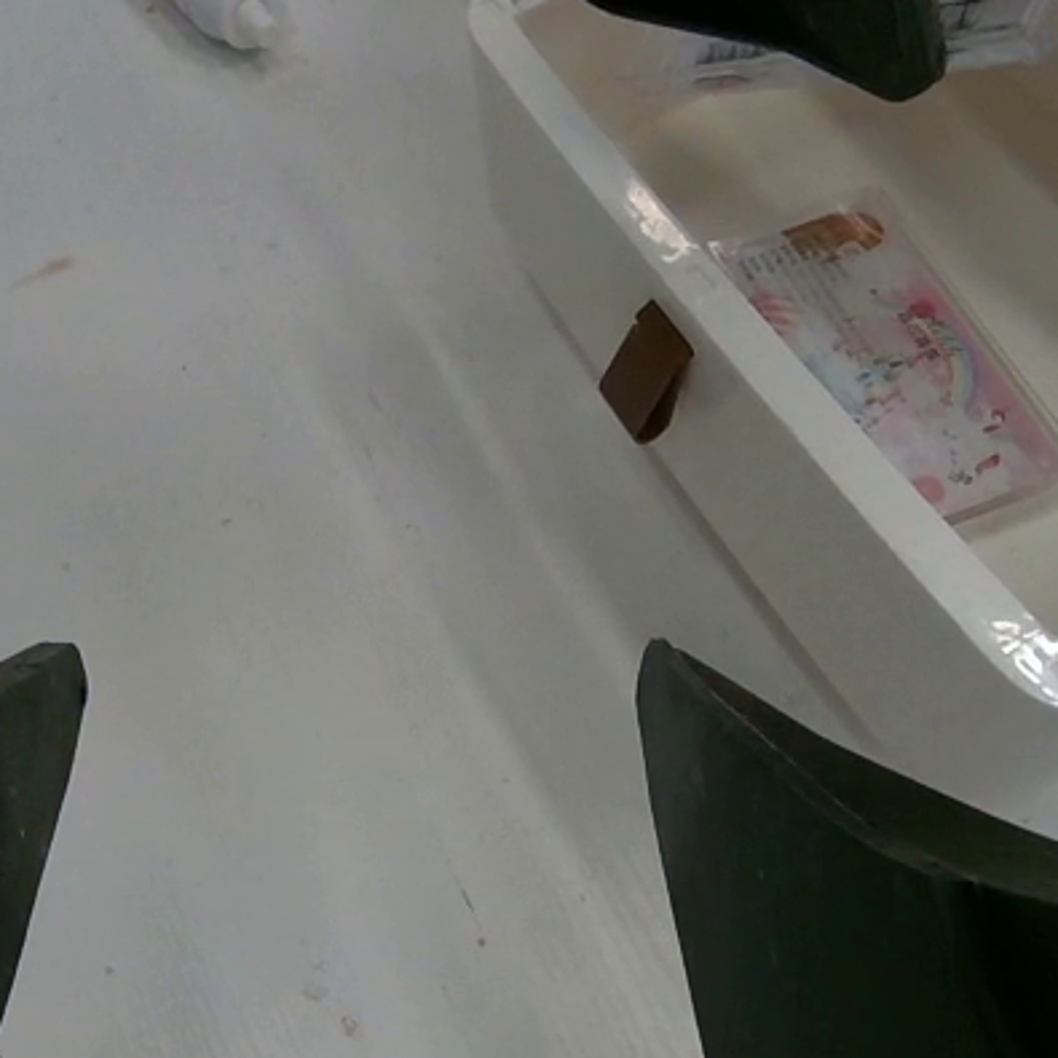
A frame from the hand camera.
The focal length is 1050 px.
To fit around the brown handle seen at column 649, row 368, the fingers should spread 20 millimeters.
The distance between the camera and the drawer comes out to 208 millimeters.
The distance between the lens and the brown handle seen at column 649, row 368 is 278 millimeters.
